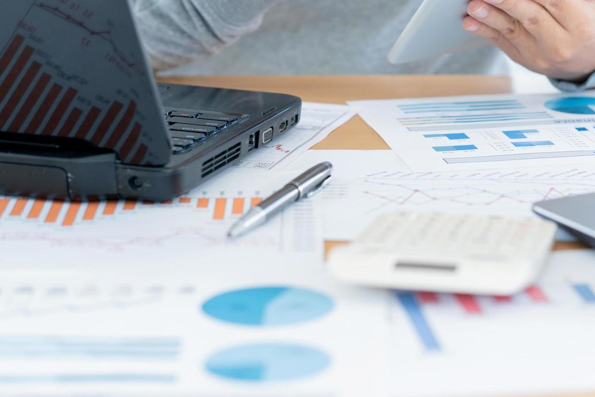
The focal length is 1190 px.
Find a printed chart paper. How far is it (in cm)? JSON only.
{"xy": [580, 126], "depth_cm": 82.5}
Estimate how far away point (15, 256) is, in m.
0.591
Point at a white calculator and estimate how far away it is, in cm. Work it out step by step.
Pixel: (445, 253)
Opposite edges: (329, 256), (548, 250)
Span in the image = sqrt((548 - 329)^2 + (256 - 250)^2) = 219 px
Physical span: about 10.3 cm
Distance = focal length * physical span / span in the image = 1190 * 10.3 / 219 = 56.0 cm
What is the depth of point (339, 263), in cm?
55.3
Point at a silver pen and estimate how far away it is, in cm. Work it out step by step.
Pixel: (283, 198)
Opposite edges: (227, 236), (330, 167)
Span in the image = sqrt((330 - 227)^2 + (236 - 167)^2) = 124 px
Physical span: about 6.8 cm
Distance = focal length * physical span / span in the image = 1190 * 6.8 / 124 = 65.3 cm
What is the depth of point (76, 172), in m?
0.645
